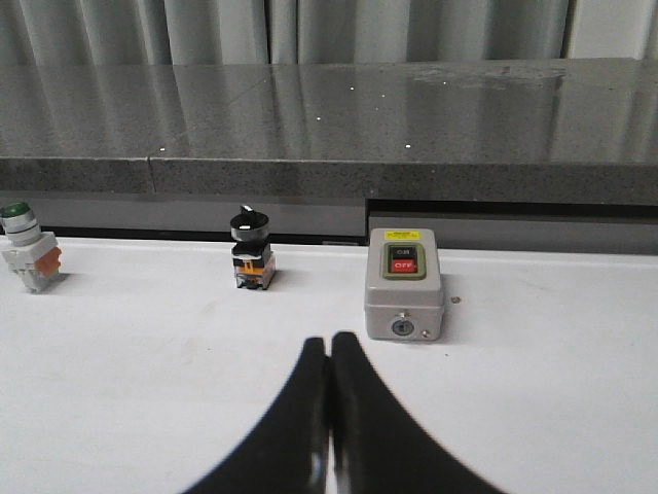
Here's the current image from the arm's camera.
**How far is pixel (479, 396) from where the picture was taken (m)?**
0.343 m

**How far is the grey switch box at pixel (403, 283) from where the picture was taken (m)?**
0.379 m

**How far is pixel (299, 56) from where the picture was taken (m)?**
1.070 m

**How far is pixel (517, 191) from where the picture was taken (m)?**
0.475 m

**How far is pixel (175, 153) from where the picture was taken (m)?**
0.529 m

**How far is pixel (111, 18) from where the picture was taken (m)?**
1.119 m

